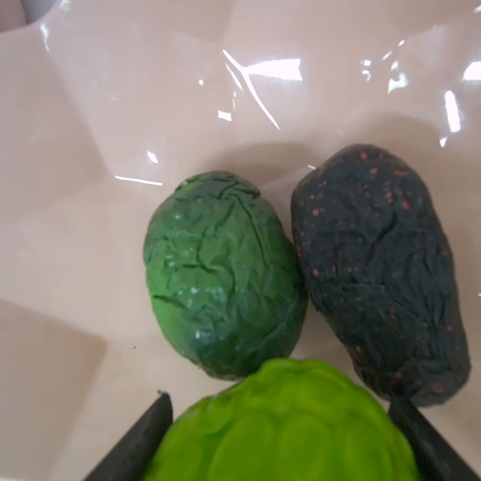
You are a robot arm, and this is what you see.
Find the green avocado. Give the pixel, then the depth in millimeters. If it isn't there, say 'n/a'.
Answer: (223,274), 91 millimetres
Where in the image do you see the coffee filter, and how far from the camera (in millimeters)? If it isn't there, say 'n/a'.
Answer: n/a
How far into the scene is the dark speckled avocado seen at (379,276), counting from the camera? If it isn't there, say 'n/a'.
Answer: 84 millimetres
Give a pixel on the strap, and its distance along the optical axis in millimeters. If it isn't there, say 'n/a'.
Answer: n/a
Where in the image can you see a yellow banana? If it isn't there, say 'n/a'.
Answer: n/a
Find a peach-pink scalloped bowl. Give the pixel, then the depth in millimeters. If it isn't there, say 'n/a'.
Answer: (6,149), 108 millimetres
